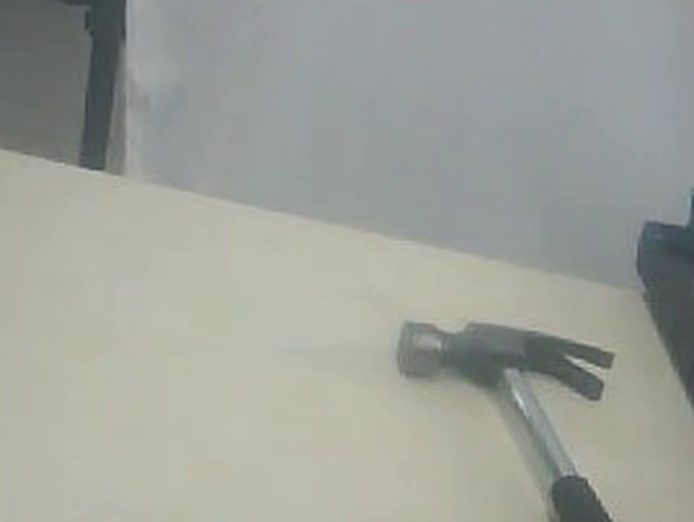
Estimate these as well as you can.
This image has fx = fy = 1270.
The depth of the surface at (272, 290) exceeds that of the surface at (385, 432) by 0.080 metres.
The surface at (362, 500) is at a depth of 0.441 metres.
The surface at (679, 368) appears at a camera distance of 0.568 metres.
In the depth comparison of the surface at (156, 246) and the surface at (661, 520), the closer one is the surface at (661, 520).
The distance between the lens and the surface at (602, 280) is 0.709 metres.
The distance from the surface at (362, 500) to the surface at (272, 290) is 0.145 metres.
